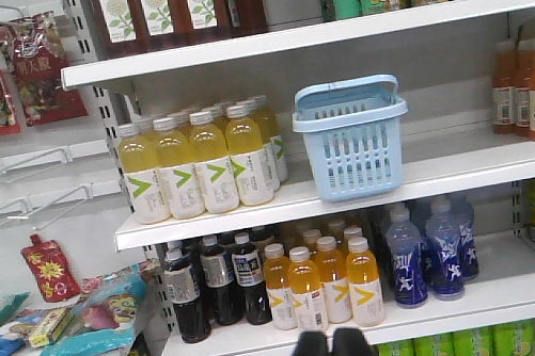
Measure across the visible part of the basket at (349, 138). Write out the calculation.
Actual size ≈ 15.9 cm
Edge pixels: (305, 146), (398, 131)
Size in the image = √((398 − 305)² + (146 − 131)²) = 94 px
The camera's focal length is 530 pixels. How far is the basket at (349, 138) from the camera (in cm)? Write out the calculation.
Depth = focal length × actual size / size in the image = 530 × 15.9 / 94 = 89.6 cm
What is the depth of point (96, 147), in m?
1.236
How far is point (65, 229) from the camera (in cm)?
131.5
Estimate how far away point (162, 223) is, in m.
0.994
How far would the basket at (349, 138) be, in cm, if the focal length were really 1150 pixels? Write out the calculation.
Depth = focal length × actual size / size in the image = 1150 × 15.9 / 94 = 194.5 cm
